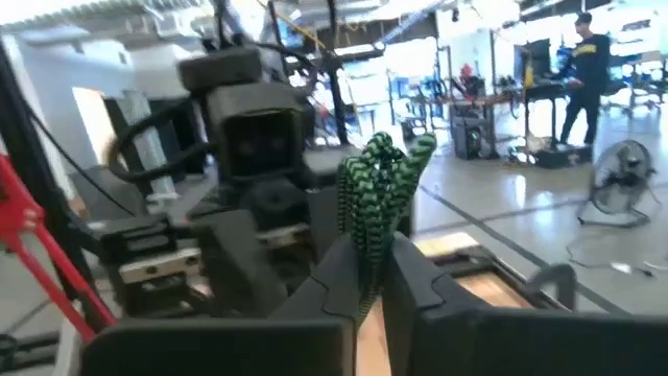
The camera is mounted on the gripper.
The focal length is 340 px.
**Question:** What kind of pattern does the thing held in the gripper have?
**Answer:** Green and black woven-looking pattern

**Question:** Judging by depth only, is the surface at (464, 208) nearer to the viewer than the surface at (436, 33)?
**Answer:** Yes.

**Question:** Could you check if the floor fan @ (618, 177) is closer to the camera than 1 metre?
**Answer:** No.

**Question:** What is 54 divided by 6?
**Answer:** 54 divided by 6 is 9.

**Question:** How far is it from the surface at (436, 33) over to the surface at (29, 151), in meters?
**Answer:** 5.41 metres

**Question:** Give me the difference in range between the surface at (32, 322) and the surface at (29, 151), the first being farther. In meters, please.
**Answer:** Depth difference is 1.96 metres.

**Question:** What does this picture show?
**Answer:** A dark gripper holds a bunched-up green and black piece of material in a bright workshop, with robotic equipment behind it.

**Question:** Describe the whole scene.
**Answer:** In the foreground, dark gripper fingers pinch a green and black piece of material, with blurry black machinery behind it and a red frame at the left edge. Further back is a bright, open workshop with cluttered tables, a fan on the floor and a person in dark clothes standing on the right.

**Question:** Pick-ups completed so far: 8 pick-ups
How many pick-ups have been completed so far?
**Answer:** 8 pick-ups

